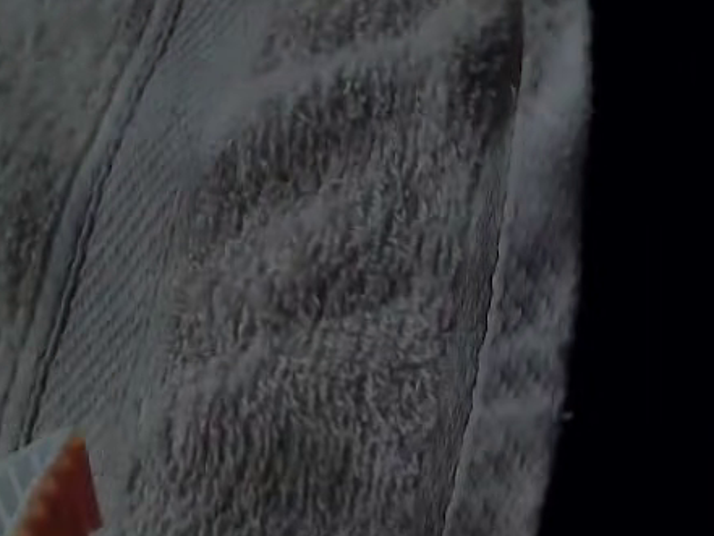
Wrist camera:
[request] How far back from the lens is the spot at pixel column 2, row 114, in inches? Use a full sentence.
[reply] The spot at pixel column 2, row 114 is at a depth of 8 in.
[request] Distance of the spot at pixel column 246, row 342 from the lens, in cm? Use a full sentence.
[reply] In camera coordinates, the spot at pixel column 246, row 342 has a depth of 17 cm.
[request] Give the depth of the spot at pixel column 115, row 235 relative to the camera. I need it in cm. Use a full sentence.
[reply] Relative to the camera, the spot at pixel column 115, row 235 sits at a depth of 19 cm.
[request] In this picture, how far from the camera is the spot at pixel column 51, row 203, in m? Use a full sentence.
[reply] The camera sees the spot at pixel column 51, row 203 at a depth of 0.19 m.
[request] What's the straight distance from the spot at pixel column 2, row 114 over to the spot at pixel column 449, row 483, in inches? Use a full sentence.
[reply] From the spot at pixel column 2, row 114 to the spot at pixel column 449, row 483 it is 6 in.
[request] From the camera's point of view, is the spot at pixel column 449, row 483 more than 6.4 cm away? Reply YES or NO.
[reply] YES
